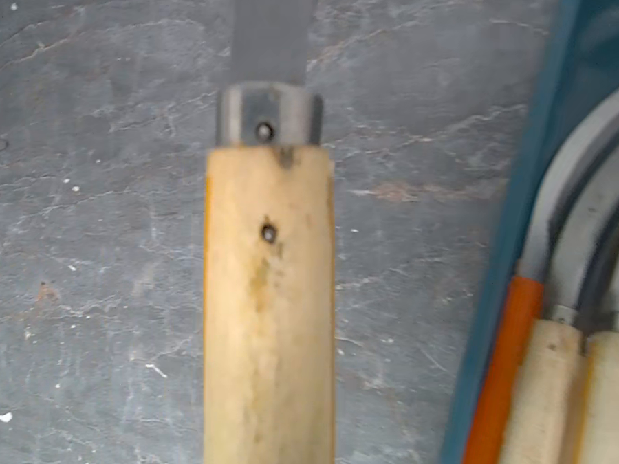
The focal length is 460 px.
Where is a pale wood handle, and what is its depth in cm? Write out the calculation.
Location: (268, 290)
Edges: (204, 411), (333, 410)
Span in the image = √((333 − 204)² + (411 − 410)²) = 129 px
Real span ≈ 2.0 cm
Depth = focal length × real span ÷ span in the image = 460 × 2.0 ÷ 129 = 7.1 cm
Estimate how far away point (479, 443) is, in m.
0.212
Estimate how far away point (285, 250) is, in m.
0.066
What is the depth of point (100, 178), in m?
0.320
